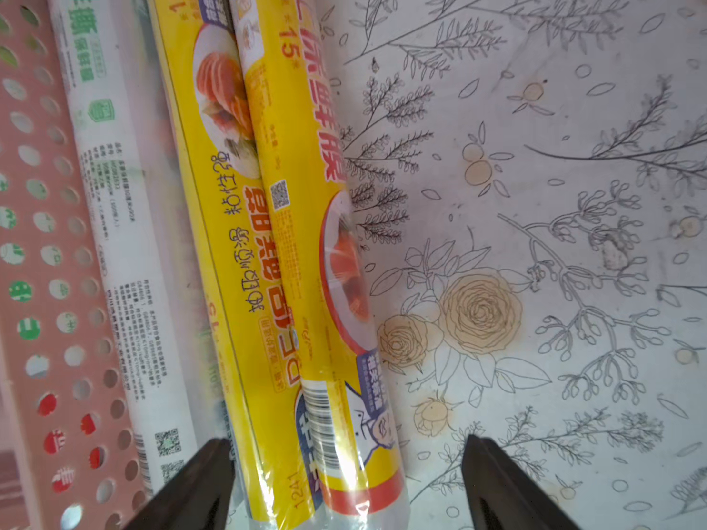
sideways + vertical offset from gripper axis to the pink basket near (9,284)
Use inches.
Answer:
It's 5.2 in to the left and 1.2 in up in the gripper's frame.
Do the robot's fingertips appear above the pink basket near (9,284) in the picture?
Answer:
No.
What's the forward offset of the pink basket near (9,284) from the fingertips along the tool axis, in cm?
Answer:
The pink basket near (9,284): 4.8 cm.
